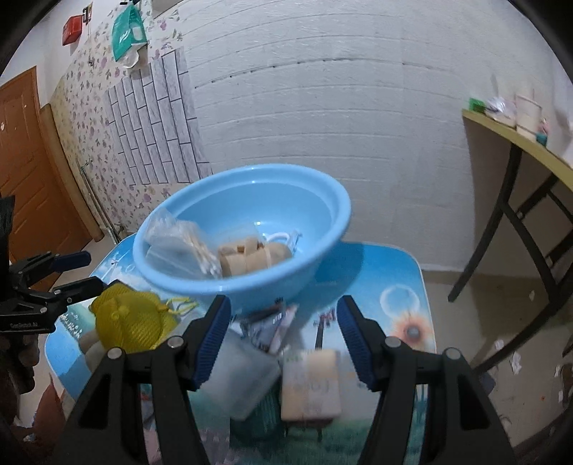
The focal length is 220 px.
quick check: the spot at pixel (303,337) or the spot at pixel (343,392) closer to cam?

The spot at pixel (343,392), it seems.

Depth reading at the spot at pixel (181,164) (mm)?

About 844 millimeters.

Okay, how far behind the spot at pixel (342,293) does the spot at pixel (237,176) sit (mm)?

Around 95 millimeters deeper.

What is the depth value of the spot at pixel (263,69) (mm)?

Depth: 515 millimeters.

